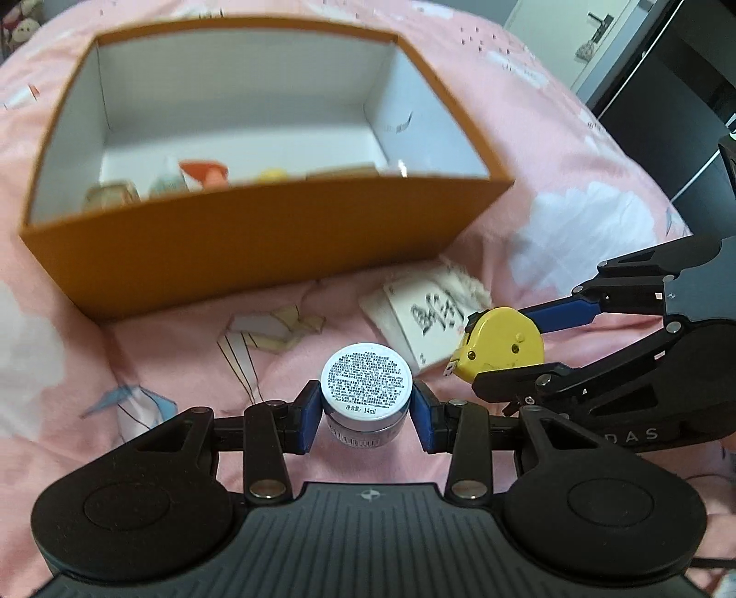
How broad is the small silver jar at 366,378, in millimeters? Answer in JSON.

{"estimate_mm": 35}

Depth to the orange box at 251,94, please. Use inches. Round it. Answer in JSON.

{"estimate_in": 11}

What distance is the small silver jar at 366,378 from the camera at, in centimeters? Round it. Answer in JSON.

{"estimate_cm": 14}

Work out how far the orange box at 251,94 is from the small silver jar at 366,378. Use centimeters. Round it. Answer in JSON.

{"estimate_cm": 31}

